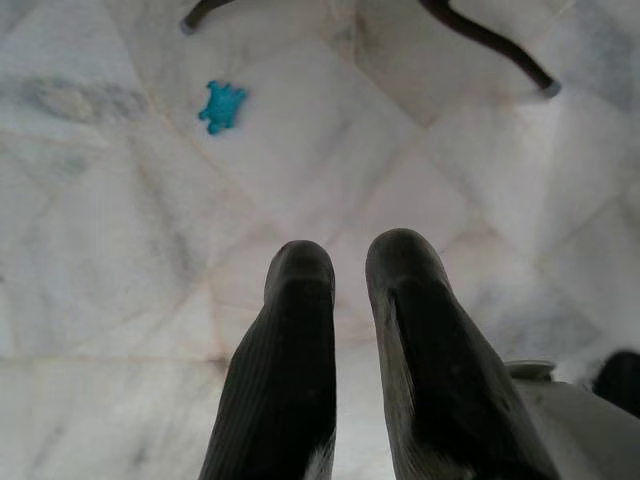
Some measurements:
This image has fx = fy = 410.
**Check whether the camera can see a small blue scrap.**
yep

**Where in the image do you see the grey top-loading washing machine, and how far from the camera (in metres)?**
I don't see a grey top-loading washing machine.

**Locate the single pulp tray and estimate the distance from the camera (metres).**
I don't see any single pulp tray in this image.

